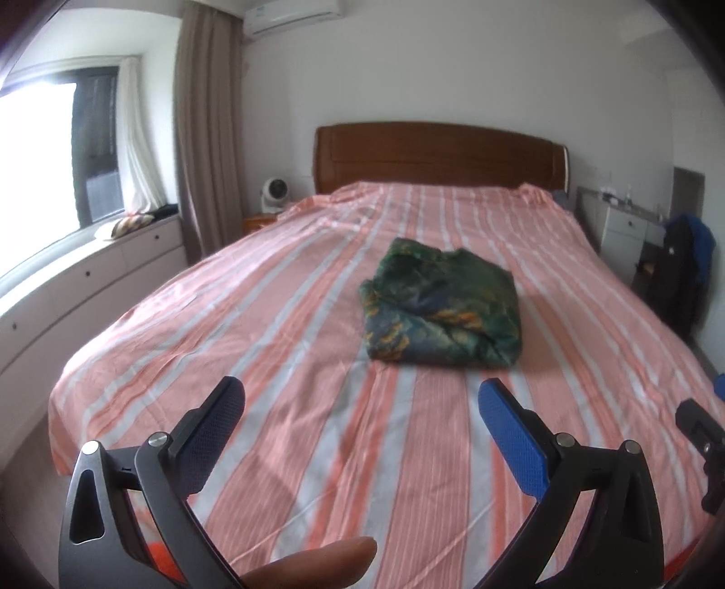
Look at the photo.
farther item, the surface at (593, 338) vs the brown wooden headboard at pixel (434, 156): The brown wooden headboard at pixel (434, 156)
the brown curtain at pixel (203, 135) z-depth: 1.42 metres
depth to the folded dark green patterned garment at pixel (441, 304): 0.35 metres
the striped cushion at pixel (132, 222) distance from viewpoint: 1.26 metres
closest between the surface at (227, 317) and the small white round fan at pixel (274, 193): The surface at (227, 317)
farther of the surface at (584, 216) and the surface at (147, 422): The surface at (584, 216)
